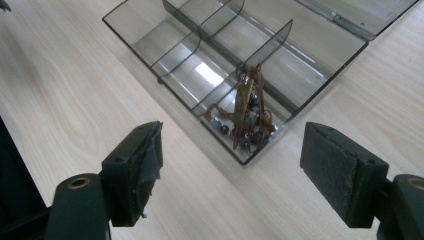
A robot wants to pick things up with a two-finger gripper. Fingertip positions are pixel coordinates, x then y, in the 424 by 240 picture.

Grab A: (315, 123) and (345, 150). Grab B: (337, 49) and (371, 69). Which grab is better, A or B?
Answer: B

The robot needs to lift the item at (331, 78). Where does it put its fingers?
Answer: [[315, 75], [341, 95]]

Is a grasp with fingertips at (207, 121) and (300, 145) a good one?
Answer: Yes

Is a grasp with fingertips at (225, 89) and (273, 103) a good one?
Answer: Yes

